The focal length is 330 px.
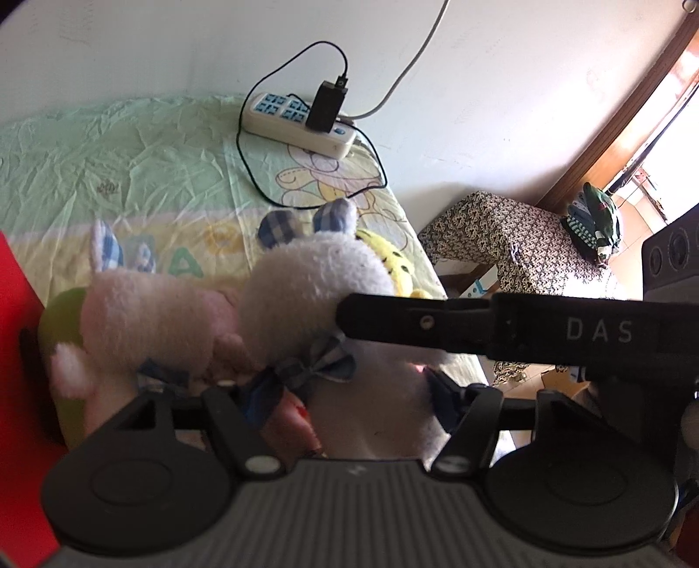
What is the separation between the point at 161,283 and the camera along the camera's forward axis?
0.135 meters

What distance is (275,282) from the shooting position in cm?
12.5

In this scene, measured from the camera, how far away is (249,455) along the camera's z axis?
0.206 feet

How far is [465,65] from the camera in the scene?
540 mm

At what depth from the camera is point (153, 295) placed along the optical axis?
0.421ft

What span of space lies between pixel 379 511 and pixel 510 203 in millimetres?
1041

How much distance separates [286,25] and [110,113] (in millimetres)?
310

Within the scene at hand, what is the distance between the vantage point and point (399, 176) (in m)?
0.793

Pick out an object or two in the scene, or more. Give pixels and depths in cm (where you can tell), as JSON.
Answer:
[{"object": "grey-bowed rabbit", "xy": [315, 280], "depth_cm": 12.3}, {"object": "blue-bowed rabbit", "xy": [144, 315], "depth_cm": 12.1}, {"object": "pink toy", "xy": [227, 302]}]

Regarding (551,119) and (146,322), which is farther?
(551,119)

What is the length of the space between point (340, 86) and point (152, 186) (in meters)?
0.265

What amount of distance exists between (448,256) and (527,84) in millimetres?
672

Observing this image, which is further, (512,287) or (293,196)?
(512,287)

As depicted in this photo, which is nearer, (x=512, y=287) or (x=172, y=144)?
(x=172, y=144)

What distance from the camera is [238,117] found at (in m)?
0.421

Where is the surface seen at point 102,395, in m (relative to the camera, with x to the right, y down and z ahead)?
(-0.116, 0.047, 0.106)

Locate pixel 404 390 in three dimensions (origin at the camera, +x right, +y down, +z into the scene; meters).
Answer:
(0.017, 0.039, 0.122)

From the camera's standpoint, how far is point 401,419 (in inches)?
4.67
